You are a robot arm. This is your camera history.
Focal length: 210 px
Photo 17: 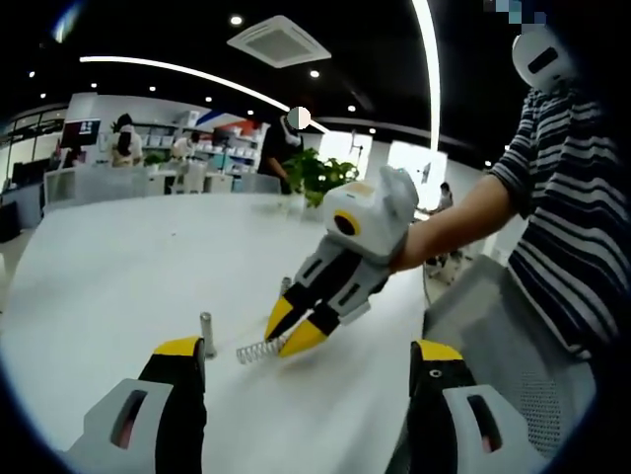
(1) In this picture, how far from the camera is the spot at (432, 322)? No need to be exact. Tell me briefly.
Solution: 35 centimetres.
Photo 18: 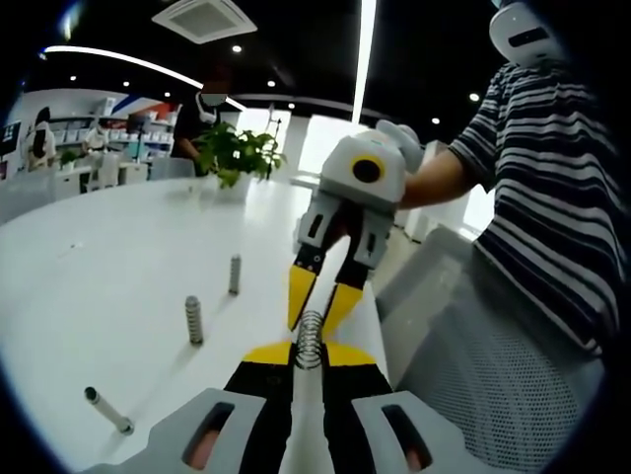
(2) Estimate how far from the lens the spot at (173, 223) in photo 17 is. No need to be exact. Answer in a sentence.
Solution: It's roughly 54 centimetres from the lens.
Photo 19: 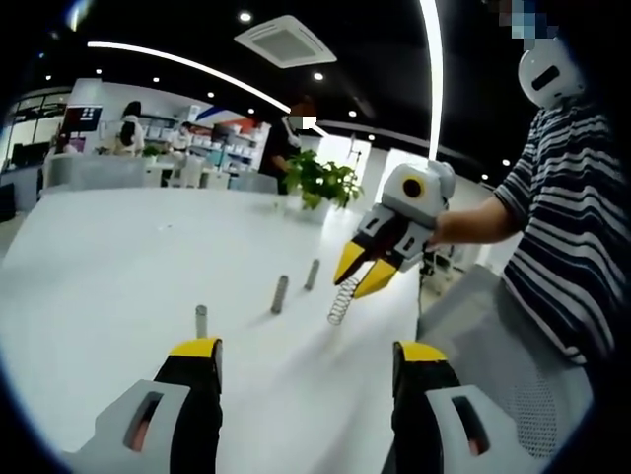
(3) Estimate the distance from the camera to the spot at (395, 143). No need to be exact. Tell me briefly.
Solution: 428 centimetres.
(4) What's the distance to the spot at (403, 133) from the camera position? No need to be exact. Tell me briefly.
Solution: Close to 381 centimetres.
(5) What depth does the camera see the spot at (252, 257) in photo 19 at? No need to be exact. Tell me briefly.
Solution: About 43 centimetres.
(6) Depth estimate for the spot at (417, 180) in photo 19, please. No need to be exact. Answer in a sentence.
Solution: The depth is 21 centimetres.
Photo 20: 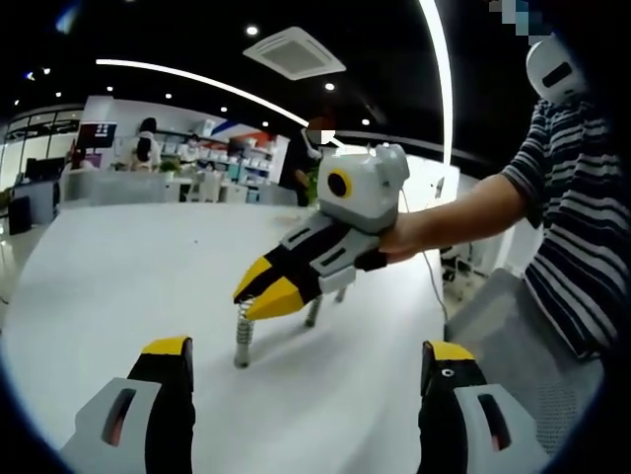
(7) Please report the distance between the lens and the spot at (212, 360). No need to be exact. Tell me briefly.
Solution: About 18 centimetres.
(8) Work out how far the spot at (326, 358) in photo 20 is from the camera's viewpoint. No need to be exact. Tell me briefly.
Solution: Roughly 23 centimetres.
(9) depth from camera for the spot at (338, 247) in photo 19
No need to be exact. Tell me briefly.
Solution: Close to 70 centimetres.
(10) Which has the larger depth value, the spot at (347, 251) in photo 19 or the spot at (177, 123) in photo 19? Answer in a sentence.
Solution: The spot at (177, 123) in photo 19 is more distant.
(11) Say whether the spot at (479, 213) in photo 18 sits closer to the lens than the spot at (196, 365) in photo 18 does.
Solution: No.
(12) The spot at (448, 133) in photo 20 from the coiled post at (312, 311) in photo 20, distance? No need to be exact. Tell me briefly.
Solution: Somewhere around 375 centimetres.
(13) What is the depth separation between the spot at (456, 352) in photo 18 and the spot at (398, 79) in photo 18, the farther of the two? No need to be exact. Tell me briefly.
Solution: About 213 centimetres.
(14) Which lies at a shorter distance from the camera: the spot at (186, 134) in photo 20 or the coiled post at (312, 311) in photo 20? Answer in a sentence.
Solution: It's the coiled post at (312, 311) in photo 20.
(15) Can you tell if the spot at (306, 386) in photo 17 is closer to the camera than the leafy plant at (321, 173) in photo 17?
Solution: Yes.
